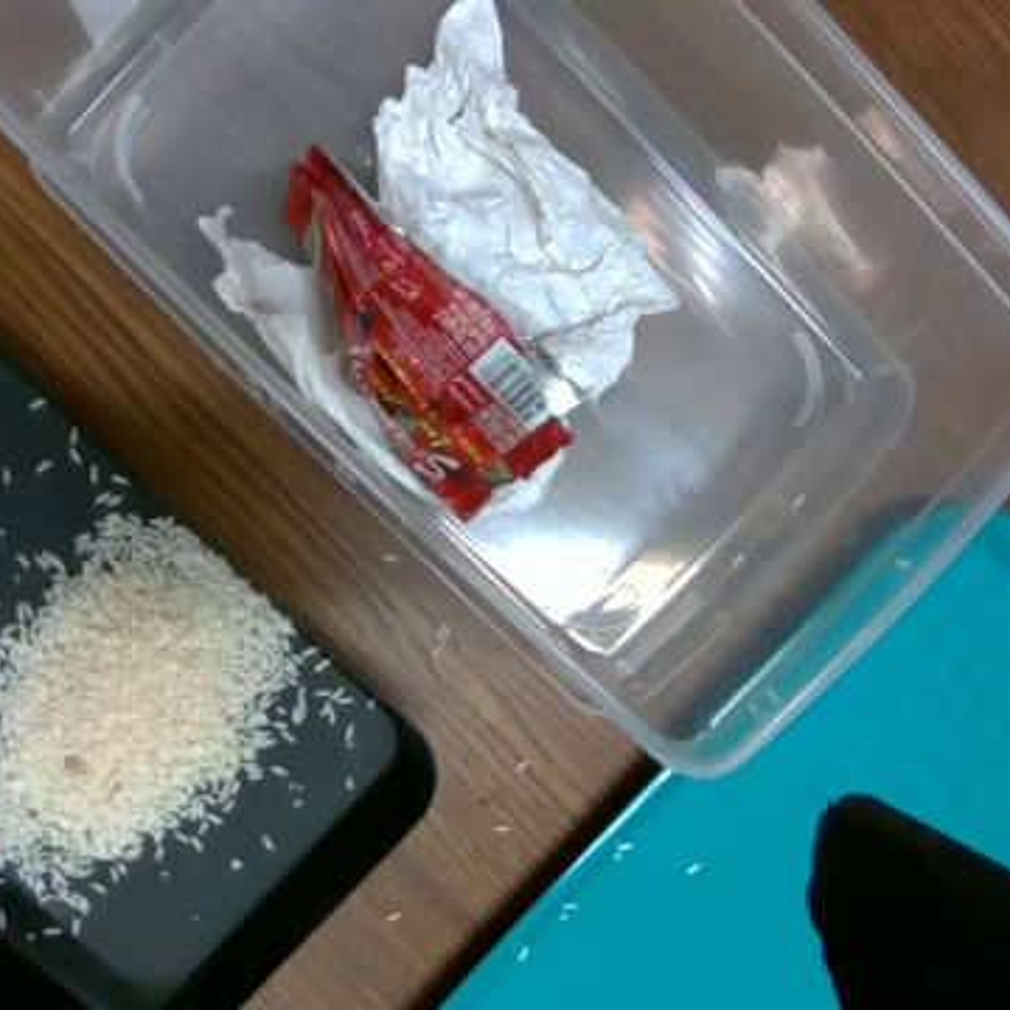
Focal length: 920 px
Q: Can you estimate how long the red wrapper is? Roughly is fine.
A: 13 cm
